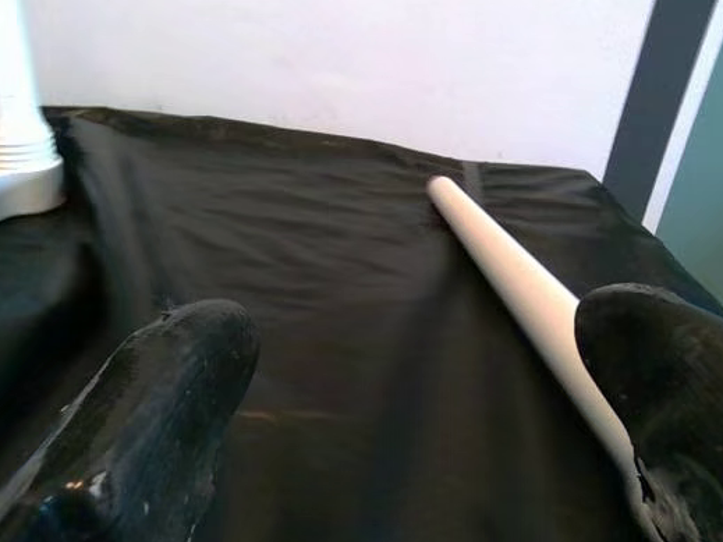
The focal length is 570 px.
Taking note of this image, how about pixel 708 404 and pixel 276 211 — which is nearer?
pixel 708 404

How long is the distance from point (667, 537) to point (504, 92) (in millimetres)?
648

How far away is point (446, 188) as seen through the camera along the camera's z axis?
0.476 m

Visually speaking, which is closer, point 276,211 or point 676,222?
point 276,211

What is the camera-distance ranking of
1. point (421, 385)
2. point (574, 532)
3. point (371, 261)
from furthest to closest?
point (371, 261) → point (421, 385) → point (574, 532)

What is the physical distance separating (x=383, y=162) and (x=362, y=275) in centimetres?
29.3

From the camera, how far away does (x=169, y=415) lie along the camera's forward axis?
0.216 feet

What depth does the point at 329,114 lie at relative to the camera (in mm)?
678

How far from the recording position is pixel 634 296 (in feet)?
0.277

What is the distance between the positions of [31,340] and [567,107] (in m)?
0.618

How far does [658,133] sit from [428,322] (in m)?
0.547

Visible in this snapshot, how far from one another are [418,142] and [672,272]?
0.364 metres

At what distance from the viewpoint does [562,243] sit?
1.405ft

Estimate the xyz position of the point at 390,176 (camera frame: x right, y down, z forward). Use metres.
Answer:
(0.030, -0.096, 0.565)

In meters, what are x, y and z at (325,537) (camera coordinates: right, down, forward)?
(-0.010, 0.076, 0.160)

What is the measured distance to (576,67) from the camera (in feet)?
2.120

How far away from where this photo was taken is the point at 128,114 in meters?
0.618

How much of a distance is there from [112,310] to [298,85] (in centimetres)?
47.0

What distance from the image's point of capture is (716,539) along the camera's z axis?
2.53 inches

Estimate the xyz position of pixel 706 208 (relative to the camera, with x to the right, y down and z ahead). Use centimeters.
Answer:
(45.5, -8.3, 72.0)

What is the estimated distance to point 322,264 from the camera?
1.153ft

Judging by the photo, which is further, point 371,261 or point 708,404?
point 371,261

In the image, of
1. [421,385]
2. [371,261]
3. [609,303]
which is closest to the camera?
[609,303]
